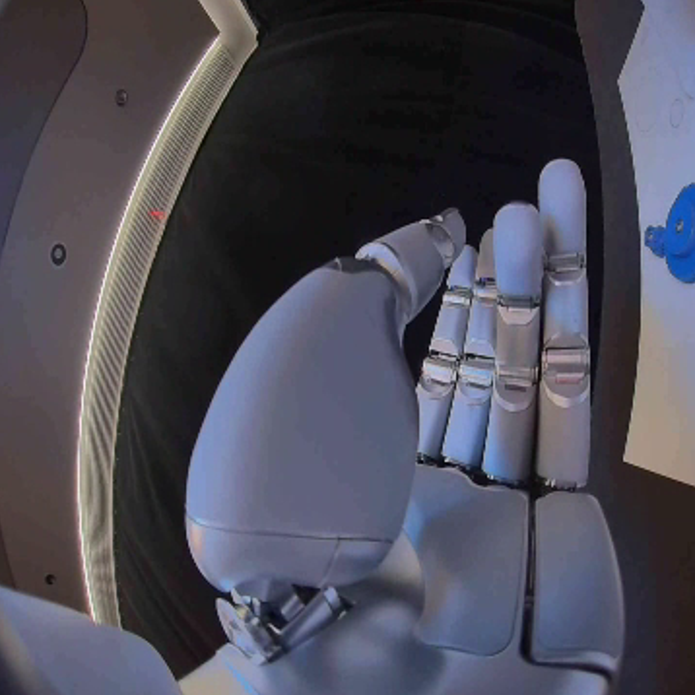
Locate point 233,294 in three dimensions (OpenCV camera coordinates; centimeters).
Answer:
(-36.4, -12.7, 79.1)

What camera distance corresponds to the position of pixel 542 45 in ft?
1.38

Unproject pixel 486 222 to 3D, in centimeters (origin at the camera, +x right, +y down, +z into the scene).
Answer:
(30.1, -21.7, 48.9)

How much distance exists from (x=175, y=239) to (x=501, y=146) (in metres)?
1.30

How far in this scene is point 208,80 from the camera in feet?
3.70

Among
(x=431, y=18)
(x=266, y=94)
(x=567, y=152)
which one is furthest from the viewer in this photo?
(x=266, y=94)

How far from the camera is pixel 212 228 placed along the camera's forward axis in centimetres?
91.4

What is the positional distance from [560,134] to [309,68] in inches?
38.77

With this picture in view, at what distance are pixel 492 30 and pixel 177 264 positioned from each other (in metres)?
1.41

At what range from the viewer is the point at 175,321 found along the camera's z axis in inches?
36.30

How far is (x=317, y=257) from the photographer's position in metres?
0.67

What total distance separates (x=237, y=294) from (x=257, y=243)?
14.0 centimetres

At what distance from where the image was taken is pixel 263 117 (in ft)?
3.02

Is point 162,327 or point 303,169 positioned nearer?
point 303,169

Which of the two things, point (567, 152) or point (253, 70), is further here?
point (253, 70)

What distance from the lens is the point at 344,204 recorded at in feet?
2.15

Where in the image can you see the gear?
(692, 230)

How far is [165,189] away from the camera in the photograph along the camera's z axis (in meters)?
1.09
